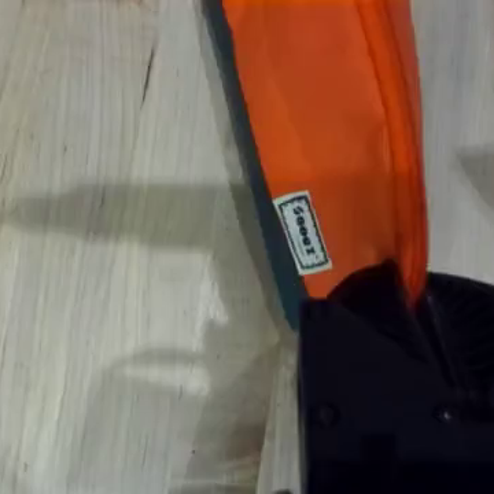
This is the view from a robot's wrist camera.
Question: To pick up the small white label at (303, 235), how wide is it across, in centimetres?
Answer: 1.5 centimetres

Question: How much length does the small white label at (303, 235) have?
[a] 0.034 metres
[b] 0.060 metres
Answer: [a] 0.034 metres

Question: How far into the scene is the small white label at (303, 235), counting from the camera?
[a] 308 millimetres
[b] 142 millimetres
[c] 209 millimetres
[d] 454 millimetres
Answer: [c] 209 millimetres

